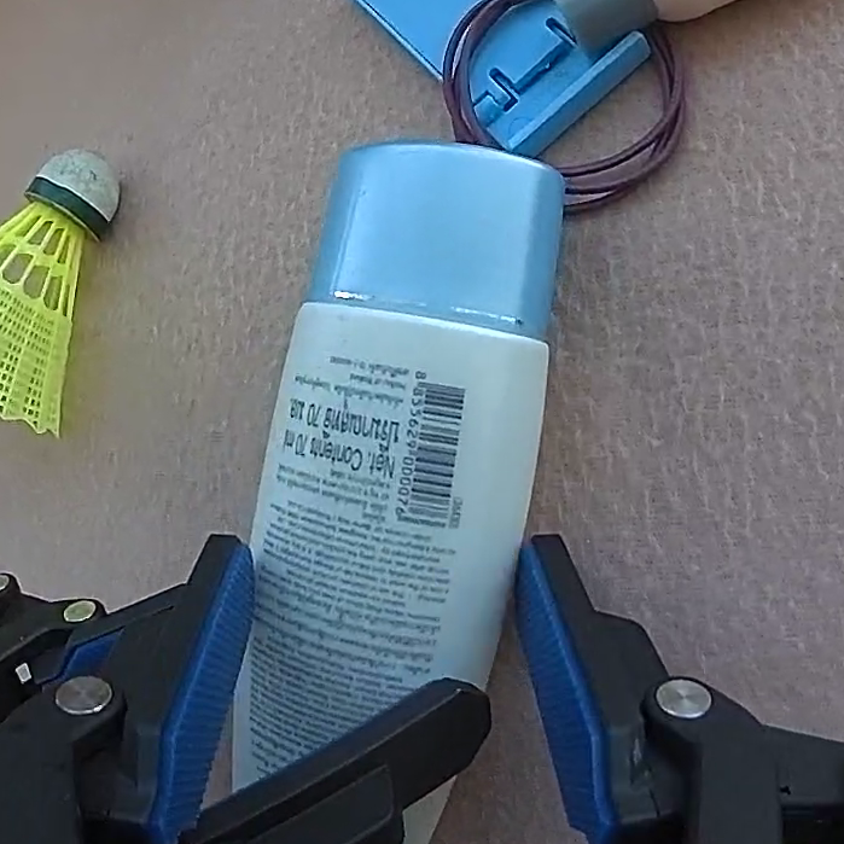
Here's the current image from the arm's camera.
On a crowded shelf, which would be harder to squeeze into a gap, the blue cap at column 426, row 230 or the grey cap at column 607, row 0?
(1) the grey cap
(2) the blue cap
2
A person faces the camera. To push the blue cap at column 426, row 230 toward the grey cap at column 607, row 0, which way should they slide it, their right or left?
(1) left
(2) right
1
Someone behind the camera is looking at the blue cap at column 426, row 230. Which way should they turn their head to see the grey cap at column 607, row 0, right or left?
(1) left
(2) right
2
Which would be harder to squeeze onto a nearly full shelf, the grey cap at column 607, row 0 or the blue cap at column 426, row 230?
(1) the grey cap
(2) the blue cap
2
